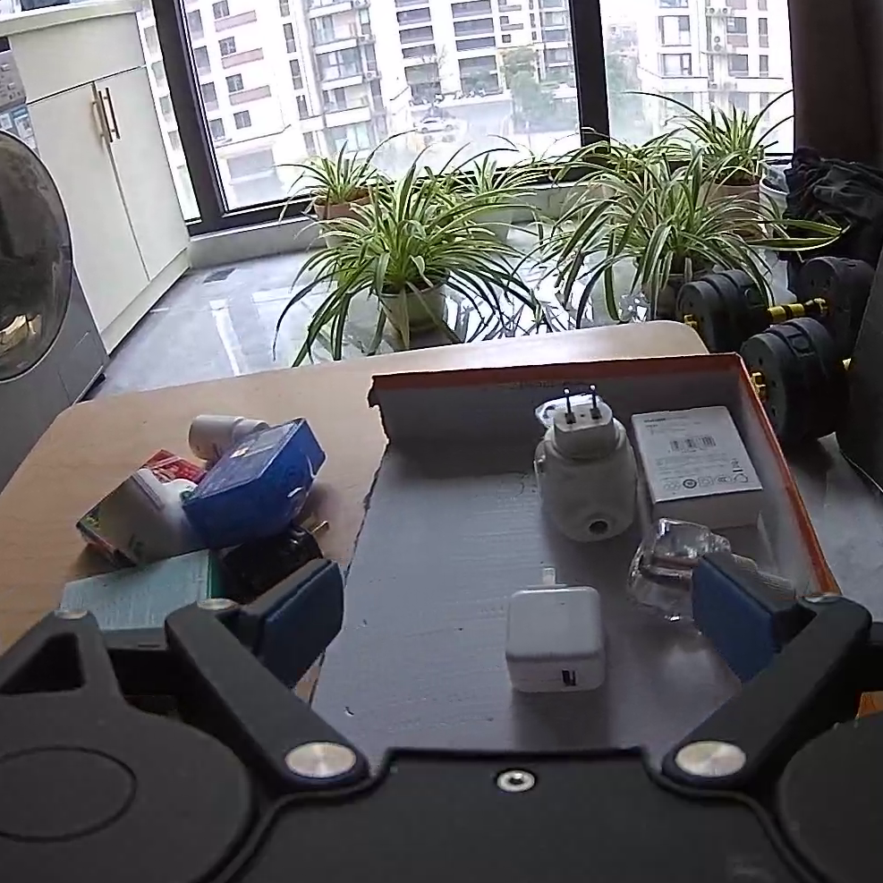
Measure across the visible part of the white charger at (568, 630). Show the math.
Physical size ≈ 4.0 cm
Opposite edges: (507, 630), (603, 630)
Apparent size = 603 - 507 = 96 px
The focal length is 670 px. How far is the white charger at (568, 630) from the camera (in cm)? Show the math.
Distance = focal length * physical size / apparent size = 670 * 4.0 / 96 = 27.9 cm
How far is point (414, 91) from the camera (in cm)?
175.5
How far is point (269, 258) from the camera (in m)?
1.913
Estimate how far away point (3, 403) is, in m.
1.007
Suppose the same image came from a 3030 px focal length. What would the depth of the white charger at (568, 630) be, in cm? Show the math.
Distance = focal length * physical size / apparent size = 3030 * 4.0 / 96 = 126.2 cm
